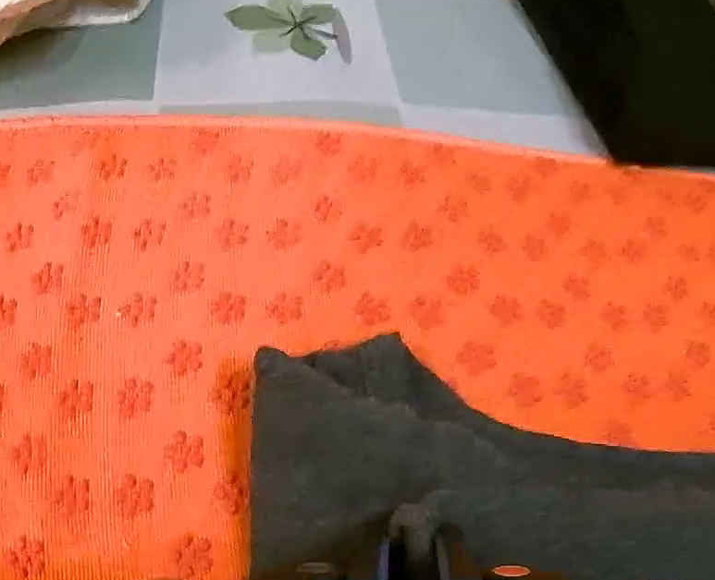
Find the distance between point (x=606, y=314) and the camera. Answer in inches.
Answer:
9.4
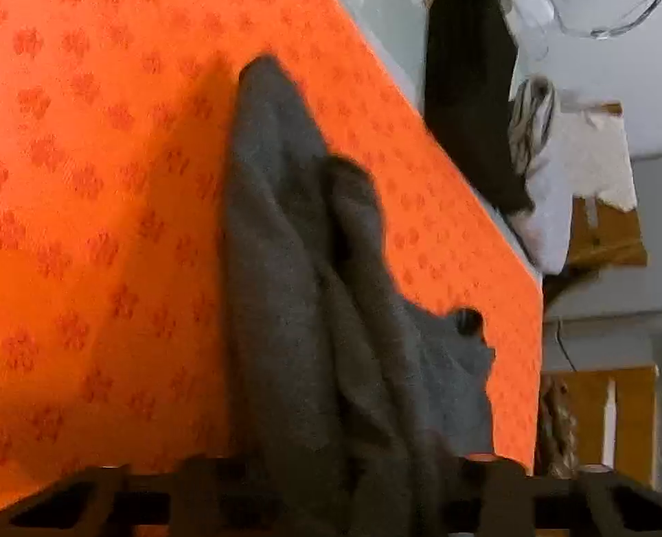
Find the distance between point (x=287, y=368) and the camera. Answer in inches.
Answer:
5.6
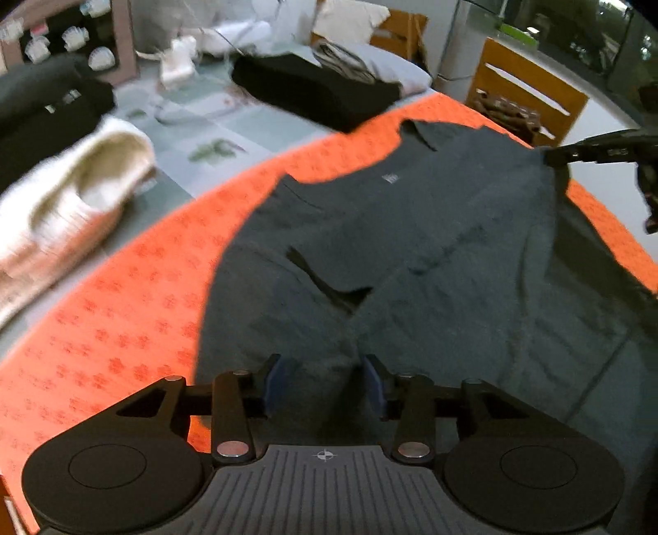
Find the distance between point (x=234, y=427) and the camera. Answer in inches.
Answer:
2.7
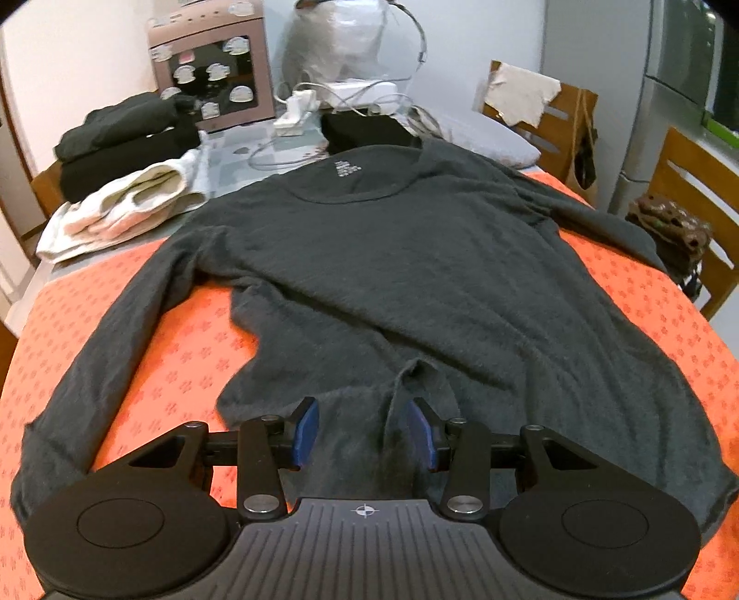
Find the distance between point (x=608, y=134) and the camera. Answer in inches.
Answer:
33.2
